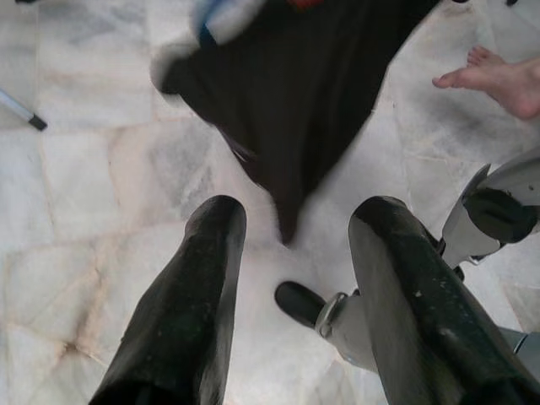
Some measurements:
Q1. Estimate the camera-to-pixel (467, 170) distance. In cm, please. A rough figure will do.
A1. 85

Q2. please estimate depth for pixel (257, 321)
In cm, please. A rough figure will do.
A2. 73

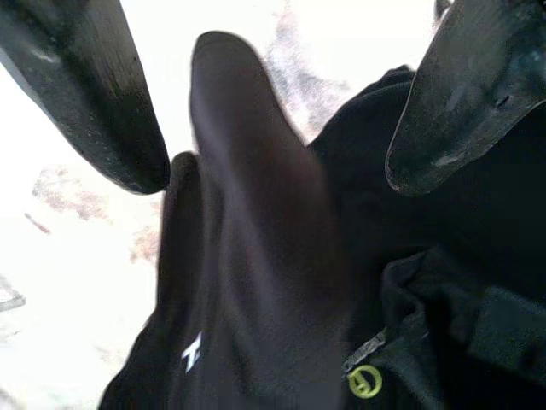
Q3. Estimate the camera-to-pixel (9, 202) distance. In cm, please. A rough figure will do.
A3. 73

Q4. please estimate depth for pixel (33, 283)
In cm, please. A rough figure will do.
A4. 83

